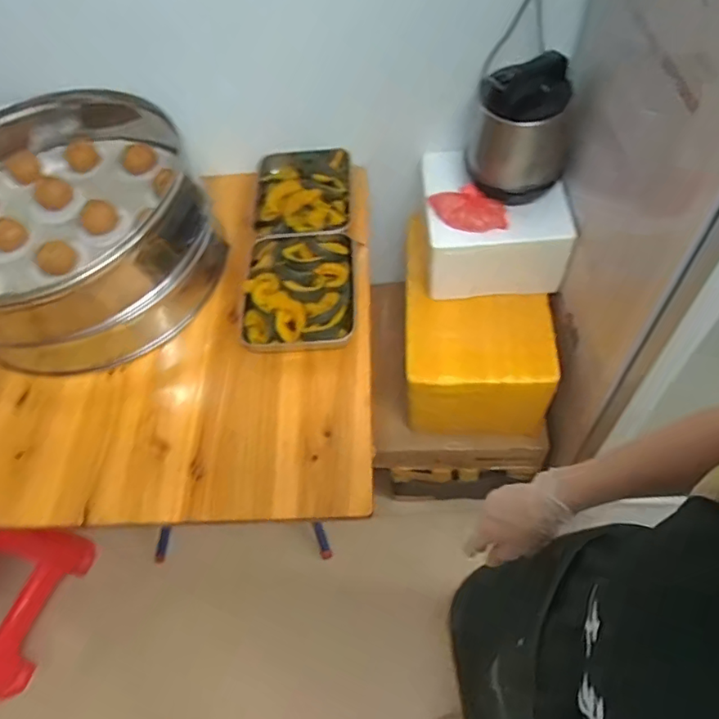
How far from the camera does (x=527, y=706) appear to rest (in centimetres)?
49.6

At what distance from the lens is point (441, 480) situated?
53.30 inches

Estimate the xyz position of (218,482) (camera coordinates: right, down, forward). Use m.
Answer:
(-0.213, 0.185, 0.837)

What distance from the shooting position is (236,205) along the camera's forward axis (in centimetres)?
112.8

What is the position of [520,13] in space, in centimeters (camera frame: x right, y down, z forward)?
(26.2, -56.2, 90.1)

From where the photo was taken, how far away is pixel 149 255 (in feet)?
3.05

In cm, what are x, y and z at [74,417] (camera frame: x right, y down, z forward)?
(-46.2, 9.4, 89.7)

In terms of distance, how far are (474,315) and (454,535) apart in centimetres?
62.0

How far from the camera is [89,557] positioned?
4.758 feet

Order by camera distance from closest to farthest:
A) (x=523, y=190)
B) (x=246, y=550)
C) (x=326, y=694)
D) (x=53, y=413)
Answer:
(x=53, y=413)
(x=523, y=190)
(x=326, y=694)
(x=246, y=550)

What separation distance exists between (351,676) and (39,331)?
3.424ft

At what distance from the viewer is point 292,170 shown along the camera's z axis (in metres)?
1.14

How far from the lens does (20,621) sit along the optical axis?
1.35 metres

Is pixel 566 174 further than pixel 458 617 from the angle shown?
Yes

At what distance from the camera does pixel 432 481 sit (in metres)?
1.36

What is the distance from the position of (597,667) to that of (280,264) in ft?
2.54

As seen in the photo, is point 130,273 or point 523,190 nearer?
point 130,273

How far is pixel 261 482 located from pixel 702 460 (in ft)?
1.92

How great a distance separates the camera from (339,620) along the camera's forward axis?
1.40 meters

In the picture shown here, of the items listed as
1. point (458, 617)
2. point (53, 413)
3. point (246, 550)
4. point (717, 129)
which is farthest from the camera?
point (246, 550)

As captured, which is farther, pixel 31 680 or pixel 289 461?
pixel 31 680

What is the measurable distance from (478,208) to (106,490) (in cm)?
80.3

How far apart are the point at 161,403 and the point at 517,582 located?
0.62m
